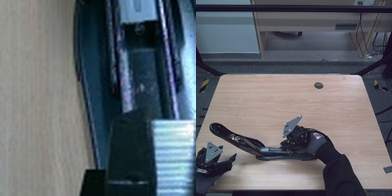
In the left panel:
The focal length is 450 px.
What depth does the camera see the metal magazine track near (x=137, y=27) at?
15.2 cm

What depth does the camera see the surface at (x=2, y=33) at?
20.4 cm

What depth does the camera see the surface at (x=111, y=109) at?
16.2 cm

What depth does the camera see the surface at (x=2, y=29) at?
20.5 cm

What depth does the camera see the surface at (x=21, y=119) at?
18.5 cm

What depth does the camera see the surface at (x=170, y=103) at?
13.8 cm

